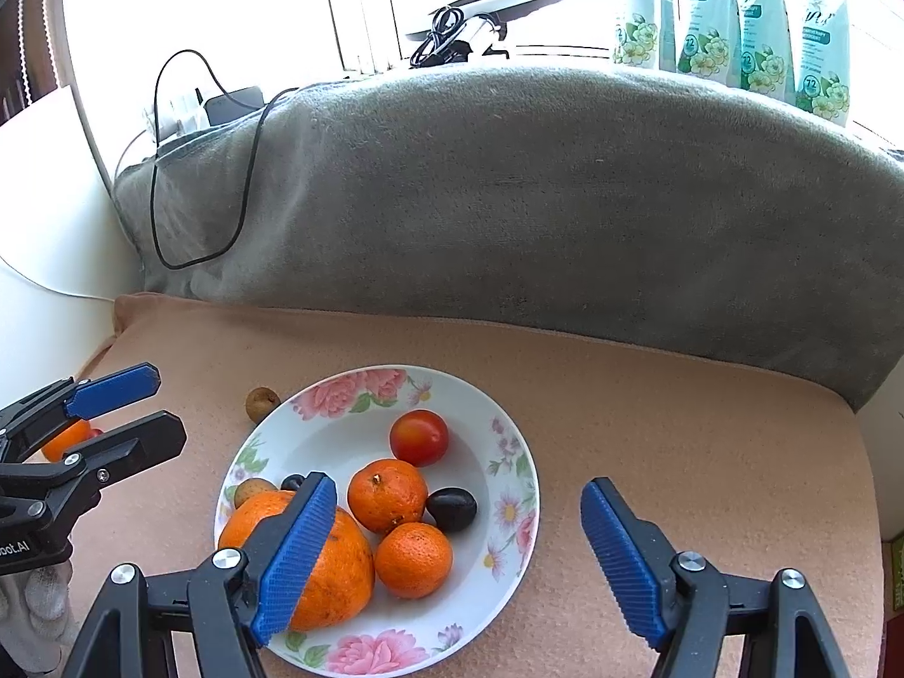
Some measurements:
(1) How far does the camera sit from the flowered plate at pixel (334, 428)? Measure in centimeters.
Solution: 23.5 centimeters.
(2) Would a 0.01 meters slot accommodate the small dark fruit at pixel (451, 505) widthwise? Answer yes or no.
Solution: No.
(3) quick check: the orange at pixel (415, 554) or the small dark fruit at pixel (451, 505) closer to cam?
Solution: The orange.
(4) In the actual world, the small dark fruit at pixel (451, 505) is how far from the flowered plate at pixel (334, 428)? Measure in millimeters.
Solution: 95 millimeters.
